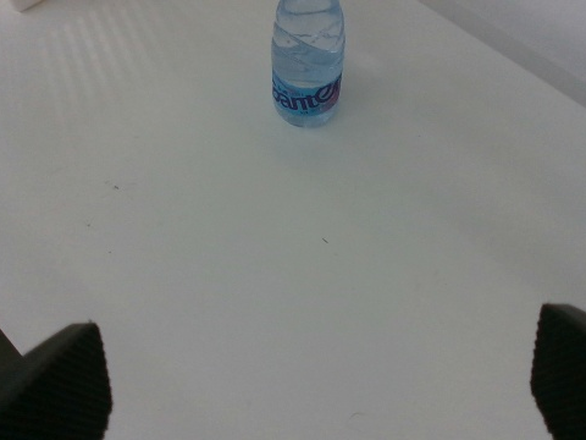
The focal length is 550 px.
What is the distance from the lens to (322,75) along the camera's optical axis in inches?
19.30

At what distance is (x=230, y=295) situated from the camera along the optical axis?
47.1 cm

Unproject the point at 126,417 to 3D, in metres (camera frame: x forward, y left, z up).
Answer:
(0.425, 0.127, -0.150)

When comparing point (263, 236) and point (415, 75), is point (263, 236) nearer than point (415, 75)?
Yes

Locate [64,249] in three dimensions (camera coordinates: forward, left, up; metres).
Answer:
(0.487, 0.200, -0.026)

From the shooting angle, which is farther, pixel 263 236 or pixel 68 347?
pixel 263 236

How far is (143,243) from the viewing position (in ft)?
1.611

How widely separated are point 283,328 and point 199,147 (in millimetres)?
198

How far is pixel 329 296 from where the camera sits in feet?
1.551

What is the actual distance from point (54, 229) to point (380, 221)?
29.3 centimetres

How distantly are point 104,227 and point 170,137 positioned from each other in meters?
0.110

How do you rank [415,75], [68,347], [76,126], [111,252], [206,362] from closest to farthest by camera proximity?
[68,347] < [206,362] < [111,252] < [76,126] < [415,75]

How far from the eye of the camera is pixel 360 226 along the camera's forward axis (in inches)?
19.89

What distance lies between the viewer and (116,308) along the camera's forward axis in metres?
0.463

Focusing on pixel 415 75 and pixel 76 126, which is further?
pixel 415 75

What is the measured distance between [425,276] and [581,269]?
0.464ft

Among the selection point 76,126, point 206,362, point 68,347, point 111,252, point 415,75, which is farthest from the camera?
point 415,75

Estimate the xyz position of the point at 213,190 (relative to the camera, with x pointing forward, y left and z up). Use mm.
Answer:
(517, 75, 28)

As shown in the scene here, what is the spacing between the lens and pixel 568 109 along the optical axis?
1.920 ft

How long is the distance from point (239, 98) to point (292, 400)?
11.89 inches

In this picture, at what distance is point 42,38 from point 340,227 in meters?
0.383

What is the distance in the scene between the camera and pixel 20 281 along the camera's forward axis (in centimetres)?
47.3

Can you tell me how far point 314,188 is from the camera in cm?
52.1
